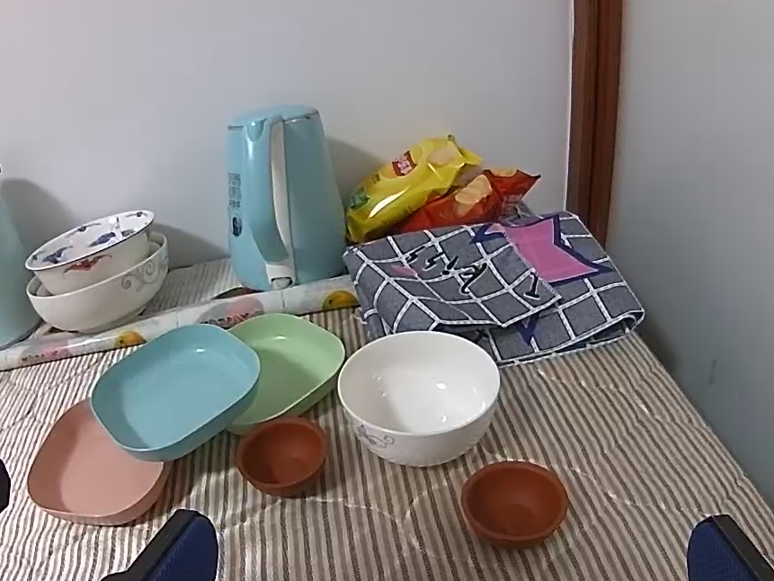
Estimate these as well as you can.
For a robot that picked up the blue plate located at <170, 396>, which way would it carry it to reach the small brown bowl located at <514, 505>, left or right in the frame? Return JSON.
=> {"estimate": "right"}
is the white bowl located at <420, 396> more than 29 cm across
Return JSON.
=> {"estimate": false}
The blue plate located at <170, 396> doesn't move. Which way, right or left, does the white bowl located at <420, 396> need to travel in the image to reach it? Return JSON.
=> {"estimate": "left"}
